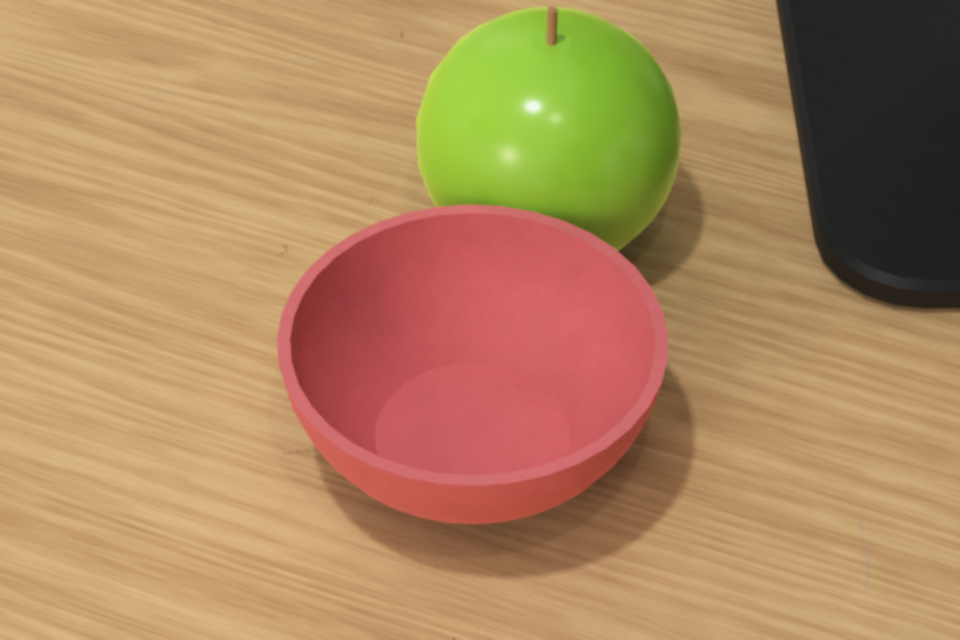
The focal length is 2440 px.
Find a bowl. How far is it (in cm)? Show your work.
Pixel: (472, 360)
Opposite edges: (279, 364), (665, 364)
Size in pixels = 665 - 279 = 386 px
Physical size ≈ 8.7 cm
Distance = focal length · physical size / size in pixels = 2440 · 8.7 / 386 = 55.0 cm
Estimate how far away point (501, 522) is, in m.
0.569
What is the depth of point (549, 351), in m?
0.595
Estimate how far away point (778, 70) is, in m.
0.685
